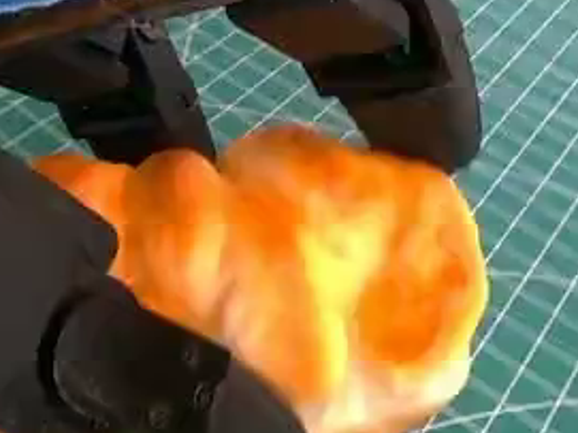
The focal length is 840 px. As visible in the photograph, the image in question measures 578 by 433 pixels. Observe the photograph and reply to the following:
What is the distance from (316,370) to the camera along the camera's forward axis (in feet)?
0.41

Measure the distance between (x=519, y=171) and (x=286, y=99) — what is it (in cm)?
6.4

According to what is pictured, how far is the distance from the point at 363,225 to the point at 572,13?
16.8 cm

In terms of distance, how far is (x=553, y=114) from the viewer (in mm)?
236

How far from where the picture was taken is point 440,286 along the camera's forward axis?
140 mm

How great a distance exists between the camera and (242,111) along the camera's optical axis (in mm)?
218

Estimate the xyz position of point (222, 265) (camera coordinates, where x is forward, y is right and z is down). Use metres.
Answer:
(0.126, -0.010, 0.007)

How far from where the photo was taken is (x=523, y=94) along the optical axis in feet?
0.79

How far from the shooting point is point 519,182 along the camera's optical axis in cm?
21.6

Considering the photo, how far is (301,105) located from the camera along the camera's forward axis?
0.22 metres

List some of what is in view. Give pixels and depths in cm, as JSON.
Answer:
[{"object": "bread", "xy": [291, 284], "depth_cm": 12.7}]

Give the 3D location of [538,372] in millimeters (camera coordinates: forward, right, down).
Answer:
(179, 52, 33)

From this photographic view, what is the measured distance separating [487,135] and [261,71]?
64 mm

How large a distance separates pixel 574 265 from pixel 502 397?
44 mm

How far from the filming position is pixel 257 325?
12.4 cm

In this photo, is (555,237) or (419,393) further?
(555,237)
